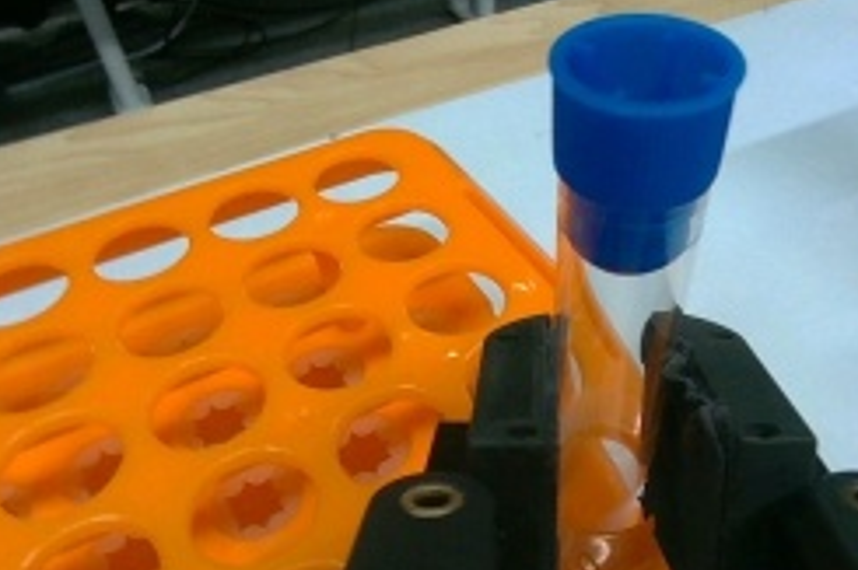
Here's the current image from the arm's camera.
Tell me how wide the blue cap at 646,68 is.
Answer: 1.2cm.
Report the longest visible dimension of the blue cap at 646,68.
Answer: 2.0cm.
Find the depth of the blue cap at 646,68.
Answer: 5.9cm.
